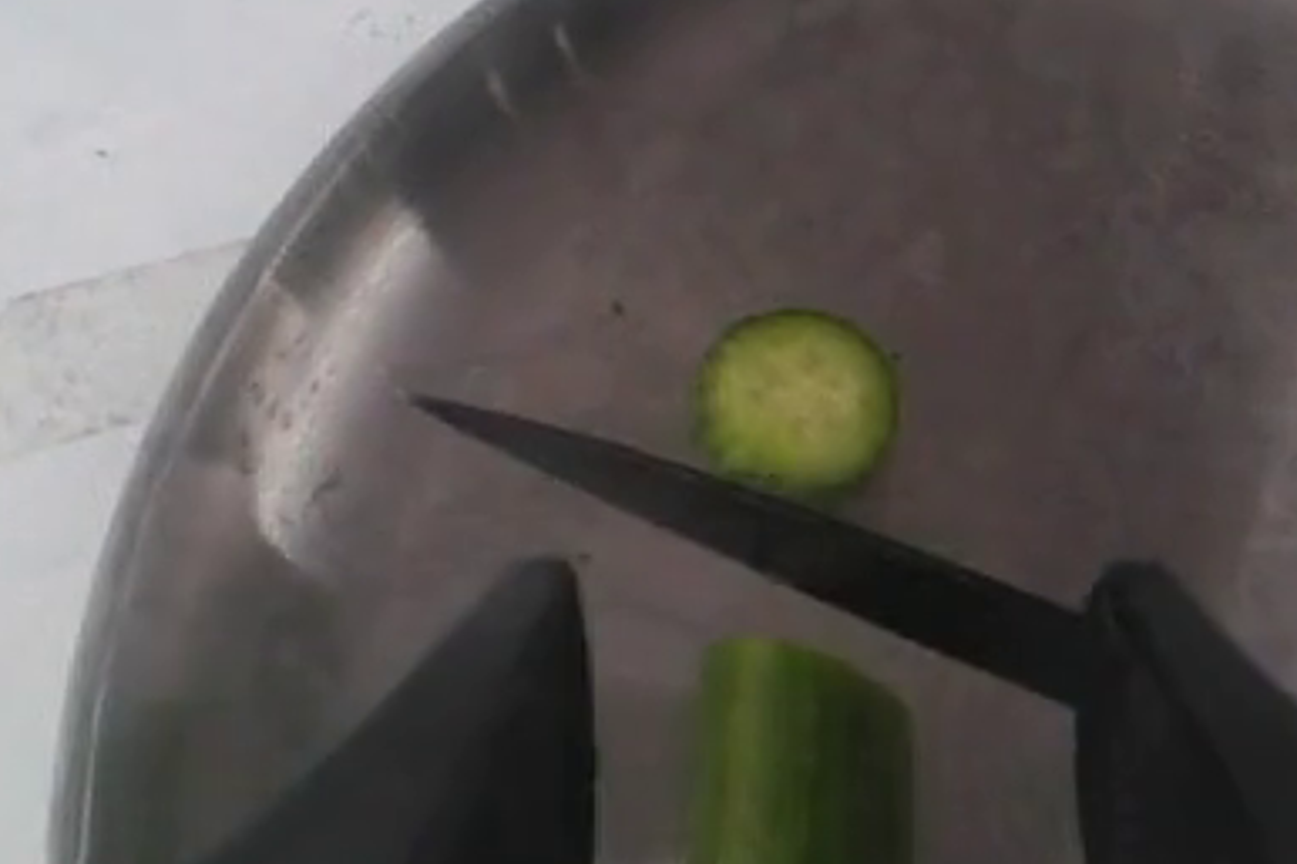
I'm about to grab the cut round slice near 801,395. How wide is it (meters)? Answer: 0.025 m
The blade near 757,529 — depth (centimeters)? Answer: 20.6 cm
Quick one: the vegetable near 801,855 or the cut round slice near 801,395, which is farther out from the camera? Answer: The cut round slice
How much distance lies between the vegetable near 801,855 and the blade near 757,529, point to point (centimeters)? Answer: 4.5 cm
